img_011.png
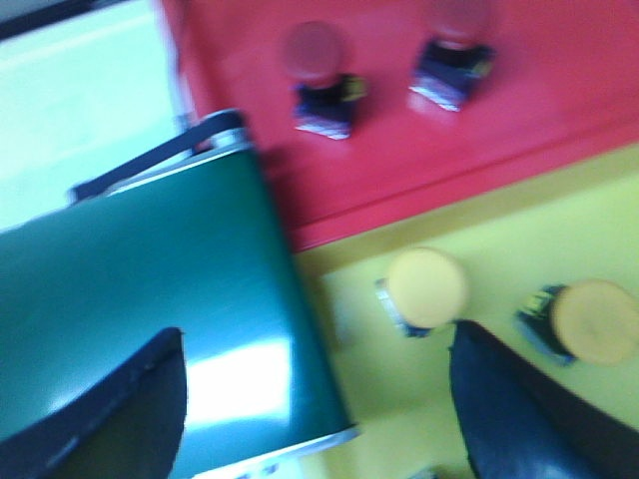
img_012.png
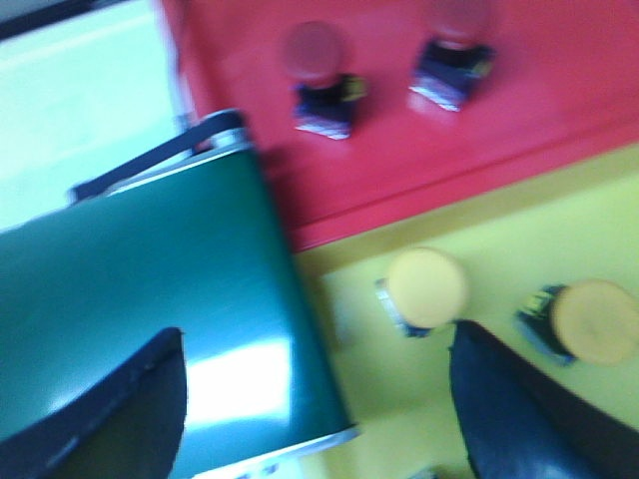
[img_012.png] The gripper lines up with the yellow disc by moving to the right.
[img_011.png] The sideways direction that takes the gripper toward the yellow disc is right.
